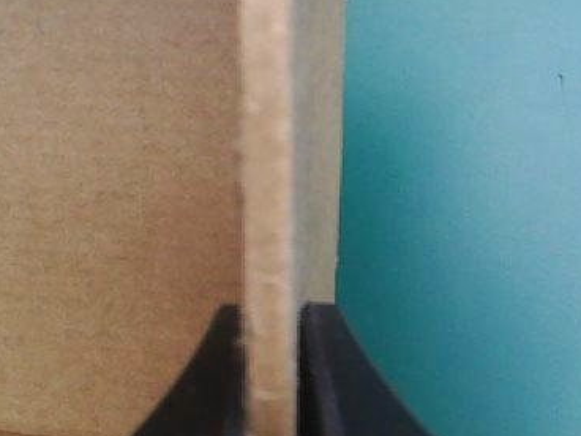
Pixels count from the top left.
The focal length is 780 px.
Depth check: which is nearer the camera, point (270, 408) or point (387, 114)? point (270, 408)
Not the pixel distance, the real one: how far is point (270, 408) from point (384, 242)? about 22.5 cm
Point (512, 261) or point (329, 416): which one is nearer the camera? point (329, 416)
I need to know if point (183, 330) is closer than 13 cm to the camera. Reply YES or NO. NO
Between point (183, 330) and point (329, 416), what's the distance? about 10.3 cm
